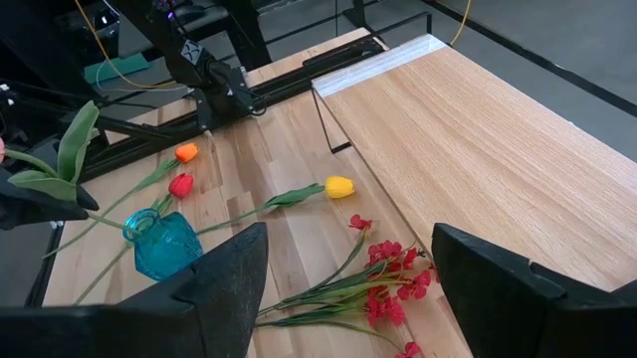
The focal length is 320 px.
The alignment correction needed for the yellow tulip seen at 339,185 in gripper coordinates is 0.5in right and 5.0in down.
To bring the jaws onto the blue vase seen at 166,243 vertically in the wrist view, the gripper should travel 6.4in down.
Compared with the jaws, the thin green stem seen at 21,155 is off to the left.
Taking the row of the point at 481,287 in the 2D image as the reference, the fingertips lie above it.
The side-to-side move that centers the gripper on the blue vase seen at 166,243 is 8.3in left.
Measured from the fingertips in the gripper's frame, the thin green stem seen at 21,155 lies 11.1in left, 1.0in down and 7.0in forward.
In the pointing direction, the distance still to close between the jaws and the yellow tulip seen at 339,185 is 14.3in.
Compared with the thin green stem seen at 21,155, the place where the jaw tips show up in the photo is lower.
